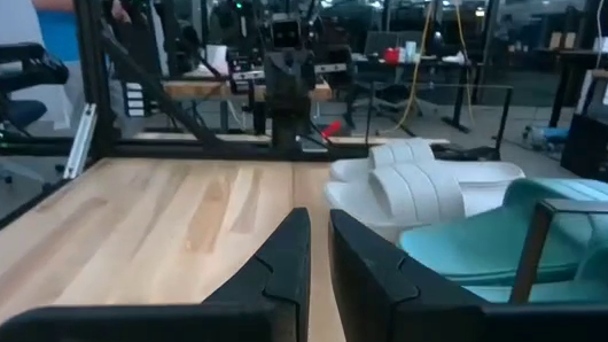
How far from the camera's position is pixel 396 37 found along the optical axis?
4.499 m

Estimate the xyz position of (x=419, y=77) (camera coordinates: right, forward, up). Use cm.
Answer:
(144.0, 468.8, 117.3)

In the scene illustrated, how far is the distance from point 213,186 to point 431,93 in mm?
4825

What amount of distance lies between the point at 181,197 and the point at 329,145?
13.03 inches

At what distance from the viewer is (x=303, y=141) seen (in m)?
0.771

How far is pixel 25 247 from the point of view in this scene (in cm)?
43.0

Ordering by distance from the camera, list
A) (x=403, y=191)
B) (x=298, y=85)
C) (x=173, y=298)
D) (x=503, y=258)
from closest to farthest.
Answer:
(x=503, y=258) → (x=173, y=298) → (x=403, y=191) → (x=298, y=85)

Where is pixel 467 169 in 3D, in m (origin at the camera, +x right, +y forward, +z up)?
(0.223, 0.518, 0.003)

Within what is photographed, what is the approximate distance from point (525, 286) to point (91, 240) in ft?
1.503

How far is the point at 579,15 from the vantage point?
3587mm

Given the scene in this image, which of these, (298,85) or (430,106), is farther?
(430,106)

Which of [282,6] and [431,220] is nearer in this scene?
[431,220]

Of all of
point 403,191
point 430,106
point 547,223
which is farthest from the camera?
point 430,106

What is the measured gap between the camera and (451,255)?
0.325m

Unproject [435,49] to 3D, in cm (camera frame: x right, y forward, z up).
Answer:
(161.3, 459.2, 149.1)

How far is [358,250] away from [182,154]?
28.04 inches

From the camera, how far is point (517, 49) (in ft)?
15.173

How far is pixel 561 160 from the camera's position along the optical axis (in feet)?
11.161

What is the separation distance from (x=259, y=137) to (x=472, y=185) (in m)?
0.535

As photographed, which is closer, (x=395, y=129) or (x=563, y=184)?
(x=563, y=184)

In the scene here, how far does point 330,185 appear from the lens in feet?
1.499

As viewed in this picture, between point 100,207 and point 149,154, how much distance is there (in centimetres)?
22.6

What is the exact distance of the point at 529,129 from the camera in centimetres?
430.2
